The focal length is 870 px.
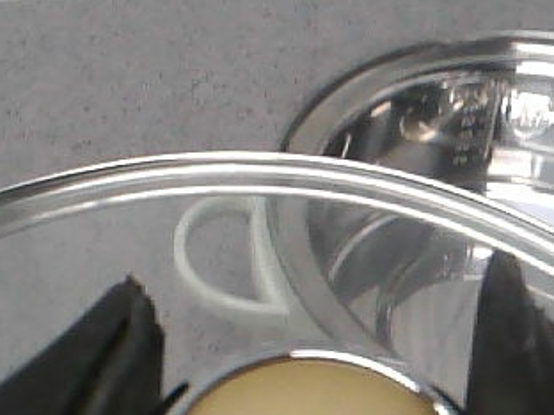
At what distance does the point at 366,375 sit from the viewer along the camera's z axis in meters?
0.107

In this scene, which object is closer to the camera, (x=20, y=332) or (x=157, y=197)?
(x=157, y=197)

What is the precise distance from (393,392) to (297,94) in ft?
1.676

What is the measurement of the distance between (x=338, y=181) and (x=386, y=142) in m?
0.205

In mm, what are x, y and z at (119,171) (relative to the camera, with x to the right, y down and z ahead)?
(-36, -8, 202)

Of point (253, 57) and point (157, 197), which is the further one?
point (253, 57)

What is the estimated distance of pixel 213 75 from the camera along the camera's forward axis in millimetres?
624

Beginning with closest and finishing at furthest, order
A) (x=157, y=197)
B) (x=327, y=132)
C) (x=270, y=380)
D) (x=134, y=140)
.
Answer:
(x=270, y=380)
(x=157, y=197)
(x=327, y=132)
(x=134, y=140)

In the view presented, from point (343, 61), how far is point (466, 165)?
0.702 ft

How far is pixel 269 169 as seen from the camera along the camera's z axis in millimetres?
209

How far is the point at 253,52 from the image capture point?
0.645 meters

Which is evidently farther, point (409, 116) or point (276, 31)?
point (276, 31)

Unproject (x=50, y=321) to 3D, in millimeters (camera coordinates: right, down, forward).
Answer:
(-113, 57, 450)

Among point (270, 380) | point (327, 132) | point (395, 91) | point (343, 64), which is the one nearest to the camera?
point (270, 380)

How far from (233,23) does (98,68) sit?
0.111 m

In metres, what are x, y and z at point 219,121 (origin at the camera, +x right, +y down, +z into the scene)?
(-0.039, -0.058, 0.588)

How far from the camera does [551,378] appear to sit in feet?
0.324

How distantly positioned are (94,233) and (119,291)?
1.236 feet

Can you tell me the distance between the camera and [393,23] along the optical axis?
0.672 metres

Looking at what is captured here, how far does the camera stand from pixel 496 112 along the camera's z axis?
0.431m

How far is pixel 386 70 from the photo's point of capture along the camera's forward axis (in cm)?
40.7

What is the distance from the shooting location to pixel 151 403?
0.385 ft

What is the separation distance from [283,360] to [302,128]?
0.268 m
